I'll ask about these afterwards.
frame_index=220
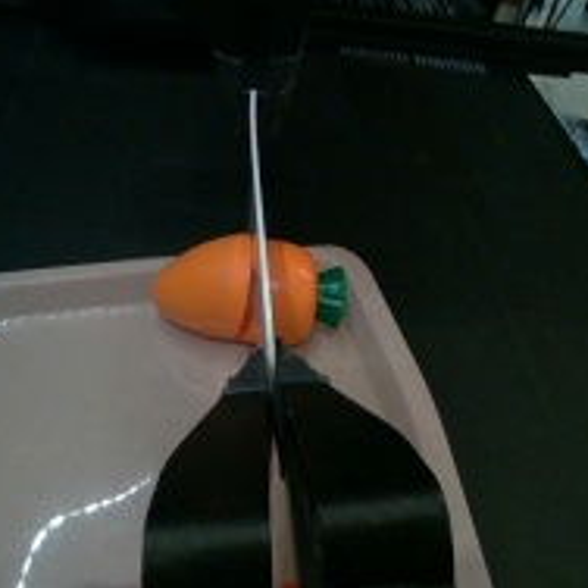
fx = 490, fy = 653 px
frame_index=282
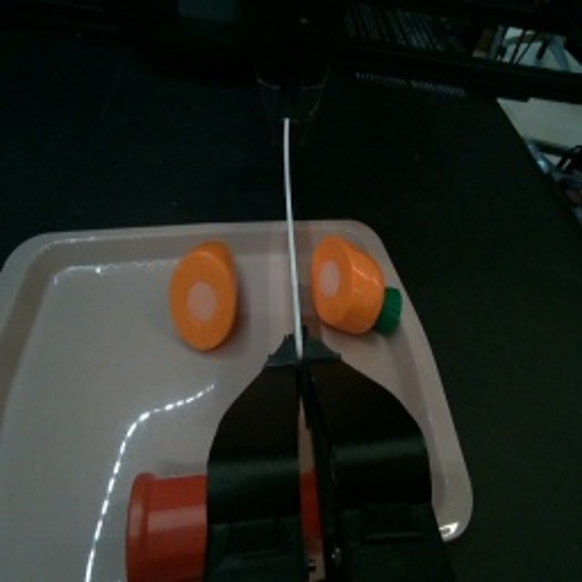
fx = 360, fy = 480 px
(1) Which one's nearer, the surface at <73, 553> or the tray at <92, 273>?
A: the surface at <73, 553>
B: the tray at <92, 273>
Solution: A: the surface at <73, 553>
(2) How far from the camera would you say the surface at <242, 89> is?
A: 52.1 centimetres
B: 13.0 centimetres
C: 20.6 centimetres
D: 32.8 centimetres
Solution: D: 32.8 centimetres
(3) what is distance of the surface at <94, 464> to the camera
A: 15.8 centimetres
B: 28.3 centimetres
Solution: A: 15.8 centimetres
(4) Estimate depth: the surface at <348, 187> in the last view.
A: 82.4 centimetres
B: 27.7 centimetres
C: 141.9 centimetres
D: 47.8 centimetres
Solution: B: 27.7 centimetres
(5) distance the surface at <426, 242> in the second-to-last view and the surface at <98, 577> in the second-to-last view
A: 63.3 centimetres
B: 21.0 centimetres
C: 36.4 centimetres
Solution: B: 21.0 centimetres
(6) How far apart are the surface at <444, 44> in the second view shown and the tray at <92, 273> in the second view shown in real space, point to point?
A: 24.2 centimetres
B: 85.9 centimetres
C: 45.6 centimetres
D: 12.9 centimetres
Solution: C: 45.6 centimetres
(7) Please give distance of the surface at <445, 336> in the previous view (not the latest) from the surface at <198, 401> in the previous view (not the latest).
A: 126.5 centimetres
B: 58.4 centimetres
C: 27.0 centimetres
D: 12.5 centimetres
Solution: D: 12.5 centimetres
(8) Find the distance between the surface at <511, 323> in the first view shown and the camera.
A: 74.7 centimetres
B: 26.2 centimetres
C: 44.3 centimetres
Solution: B: 26.2 centimetres
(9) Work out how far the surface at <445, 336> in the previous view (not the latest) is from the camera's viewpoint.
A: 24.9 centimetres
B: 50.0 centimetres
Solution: A: 24.9 centimetres
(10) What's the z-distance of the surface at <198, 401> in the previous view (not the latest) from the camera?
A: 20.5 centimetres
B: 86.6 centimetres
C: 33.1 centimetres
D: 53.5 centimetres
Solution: A: 20.5 centimetres
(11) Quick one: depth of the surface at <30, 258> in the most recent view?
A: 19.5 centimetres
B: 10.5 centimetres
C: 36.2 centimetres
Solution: A: 19.5 centimetres
